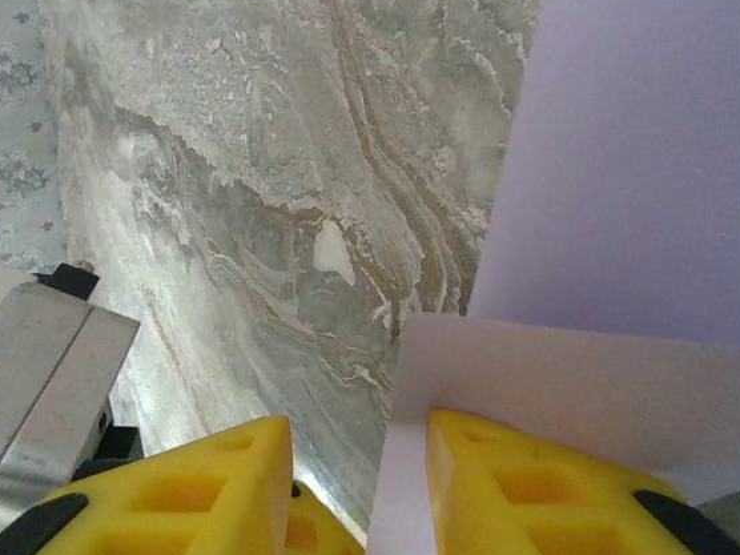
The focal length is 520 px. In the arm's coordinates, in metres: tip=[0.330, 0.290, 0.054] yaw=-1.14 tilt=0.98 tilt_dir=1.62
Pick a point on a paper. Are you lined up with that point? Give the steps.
Paper: pixel (682, 413)
Where the gripper would land if lowered vertically: (389, 427)
Gap right in the picture ≈ 0.045 m
Gap up in the picture ≈ 0.016 m
Picture right, in the arm's axes = (cos(yaw), sin(yaw)) = (cos(-1.14), sin(-1.14)) = (0.418, -0.909)
Picture up, in the arm's axes = (-sin(yaw), cos(yaw)) = (0.909, 0.418)
Move = gap right * picture right + gap up * picture up = 0.045 * (0.418, -0.909) + 0.016 * (0.909, 0.418) = (0.033, -0.034) m
Goal = tip + move = (0.330, 0.290) + (0.033, -0.034) = (0.363, 0.256) m
Distance to move = sqrt(0.033^2 + (-0.034)^2) = 0.047 m
Lined up (within 0.02 m)? 0.047 >= 0.02, so no
